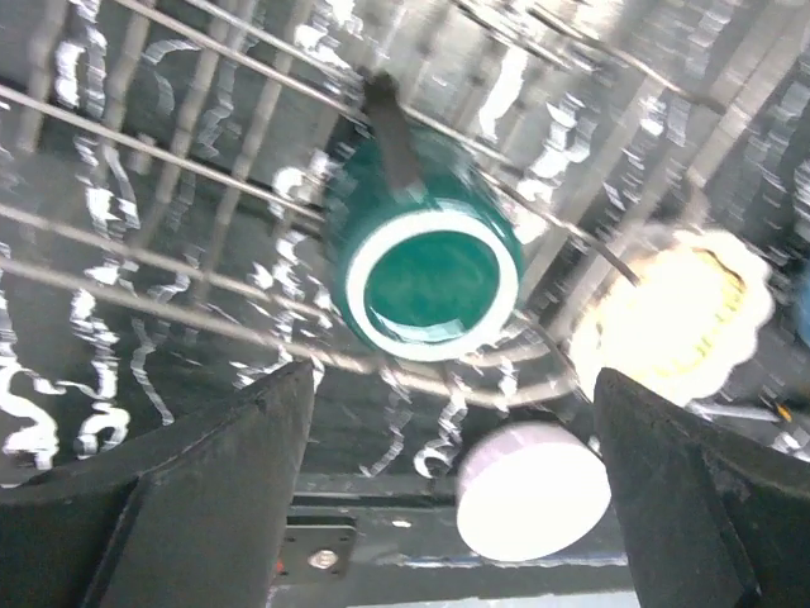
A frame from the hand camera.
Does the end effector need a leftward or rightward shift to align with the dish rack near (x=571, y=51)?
right
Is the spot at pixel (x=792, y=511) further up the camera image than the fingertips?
no
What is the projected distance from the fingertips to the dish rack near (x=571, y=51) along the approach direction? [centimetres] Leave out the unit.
20.0
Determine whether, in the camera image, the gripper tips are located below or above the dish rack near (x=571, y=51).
below
